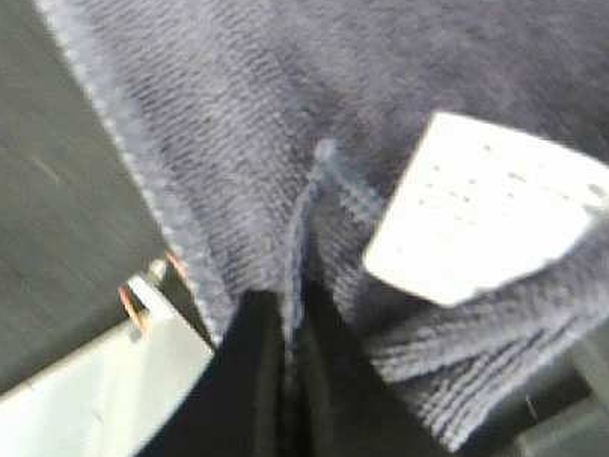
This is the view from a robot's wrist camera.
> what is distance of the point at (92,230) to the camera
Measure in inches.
10.0 inches.
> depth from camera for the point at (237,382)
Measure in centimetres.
9.0 centimetres.
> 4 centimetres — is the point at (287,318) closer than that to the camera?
No.
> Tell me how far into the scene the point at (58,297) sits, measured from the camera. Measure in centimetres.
26.6 centimetres.
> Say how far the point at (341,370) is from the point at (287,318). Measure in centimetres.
1.6 centimetres.
